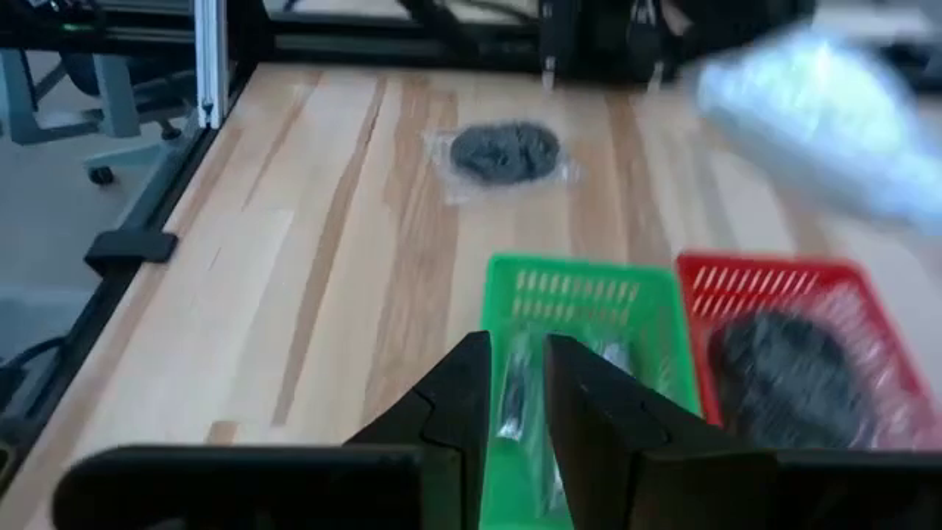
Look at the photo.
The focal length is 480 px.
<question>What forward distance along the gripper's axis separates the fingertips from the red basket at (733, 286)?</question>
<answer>I'd say 18.7 cm.</answer>
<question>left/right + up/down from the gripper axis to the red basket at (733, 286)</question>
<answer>Move the gripper 15.9 cm right and 6.3 cm down.</answer>
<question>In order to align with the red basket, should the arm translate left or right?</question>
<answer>Should be right.</answer>
